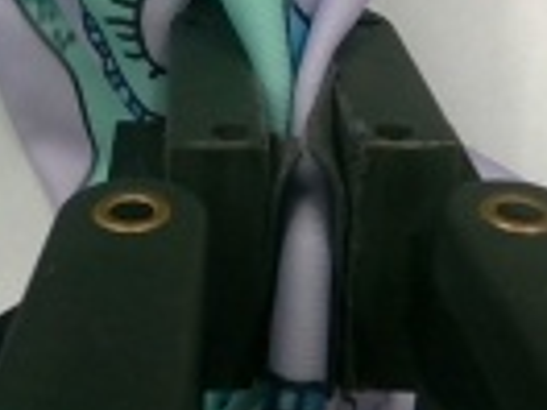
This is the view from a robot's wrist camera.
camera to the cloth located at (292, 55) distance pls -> Approx. 9.8 cm
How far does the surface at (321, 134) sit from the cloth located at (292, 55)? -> Approx. 1.0 cm
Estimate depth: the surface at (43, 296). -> Approx. 6.5 cm
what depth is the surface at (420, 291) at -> Approx. 8.3 cm
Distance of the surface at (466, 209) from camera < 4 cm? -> No
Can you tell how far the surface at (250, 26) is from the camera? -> Approx. 9.7 cm
